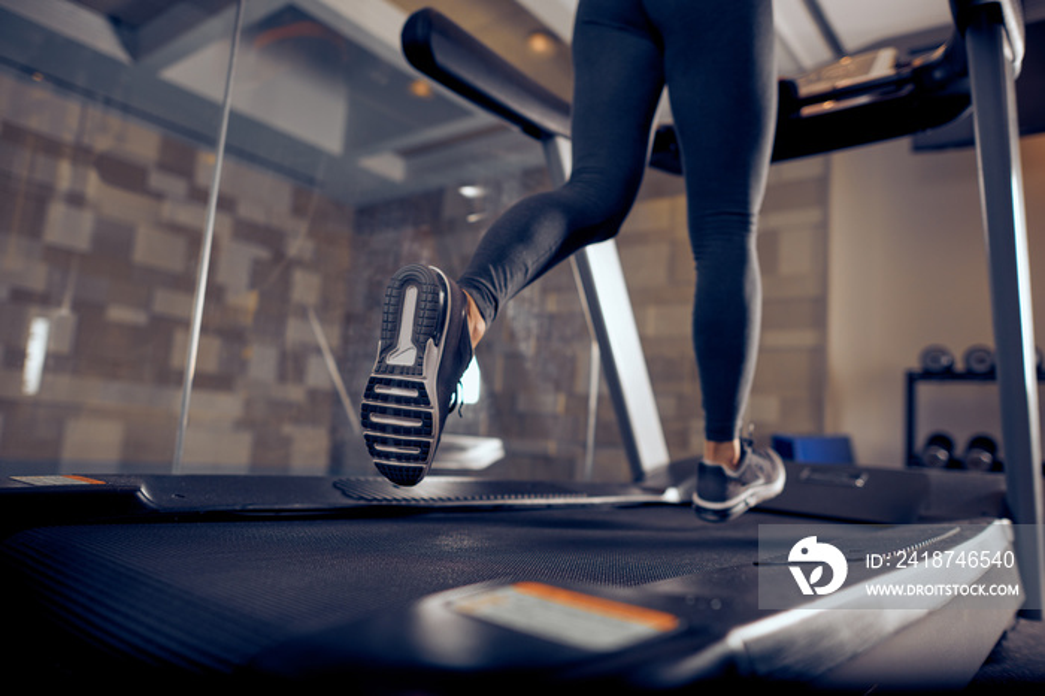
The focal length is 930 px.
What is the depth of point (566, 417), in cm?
369.7
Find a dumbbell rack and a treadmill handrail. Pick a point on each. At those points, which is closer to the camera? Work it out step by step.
Dumbbell rack: at (914, 404), depth: about 367.7 cm
Treadmill handrail: at (482, 75), depth: about 155.7 cm
Compare the depths: 155.7 < 367.7
Closer: treadmill handrail
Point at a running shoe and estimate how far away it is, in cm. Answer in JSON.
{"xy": [415, 372], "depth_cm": 102.2}
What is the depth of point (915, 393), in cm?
377.9
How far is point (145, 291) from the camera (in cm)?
282.4
